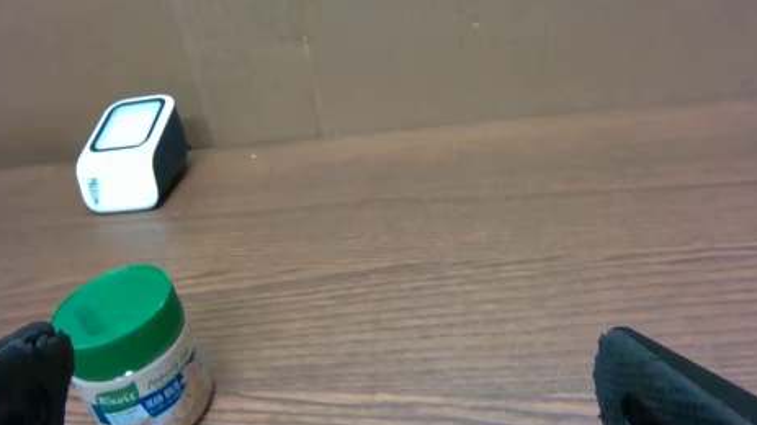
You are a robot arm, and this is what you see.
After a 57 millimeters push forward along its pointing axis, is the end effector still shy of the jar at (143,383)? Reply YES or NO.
YES
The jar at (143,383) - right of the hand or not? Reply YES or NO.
NO
